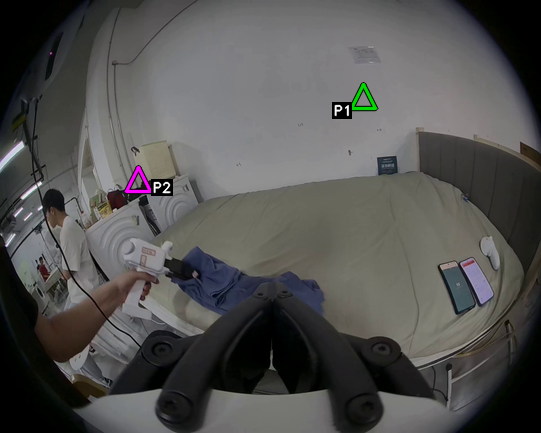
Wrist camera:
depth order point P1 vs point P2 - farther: point P2
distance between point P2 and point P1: 259.2 centimetres
